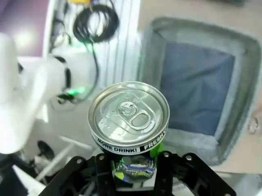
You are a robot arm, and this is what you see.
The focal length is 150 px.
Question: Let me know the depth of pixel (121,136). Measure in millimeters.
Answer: Pixel (121,136) sits about 100 mm away.

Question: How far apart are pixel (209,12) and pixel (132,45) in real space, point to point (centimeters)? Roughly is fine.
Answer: I'd say 26 cm.

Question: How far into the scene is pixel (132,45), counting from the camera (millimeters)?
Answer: About 457 mm from the camera.

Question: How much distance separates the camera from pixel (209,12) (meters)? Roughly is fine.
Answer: 0.25 m.

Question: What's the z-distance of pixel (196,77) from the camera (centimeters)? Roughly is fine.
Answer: The camera is 30 cm from pixel (196,77).

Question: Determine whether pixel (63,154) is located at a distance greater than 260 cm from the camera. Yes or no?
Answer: No.

